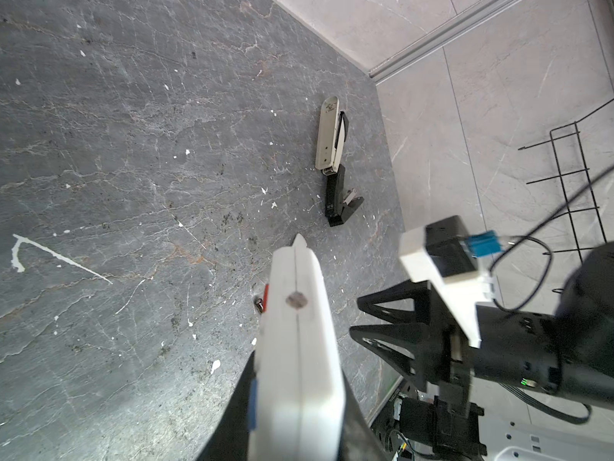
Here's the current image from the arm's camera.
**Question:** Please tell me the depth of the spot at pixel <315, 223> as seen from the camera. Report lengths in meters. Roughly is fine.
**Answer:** 0.44 meters.

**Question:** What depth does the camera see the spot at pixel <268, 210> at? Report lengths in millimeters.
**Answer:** 360 millimeters.

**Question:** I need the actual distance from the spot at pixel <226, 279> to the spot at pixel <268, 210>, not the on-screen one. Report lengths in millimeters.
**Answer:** 110 millimeters.

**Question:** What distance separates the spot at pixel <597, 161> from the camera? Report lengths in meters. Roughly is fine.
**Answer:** 0.56 meters.

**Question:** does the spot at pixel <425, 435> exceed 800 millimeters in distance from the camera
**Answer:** No.

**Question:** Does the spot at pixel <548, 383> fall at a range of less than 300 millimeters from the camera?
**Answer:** Yes.

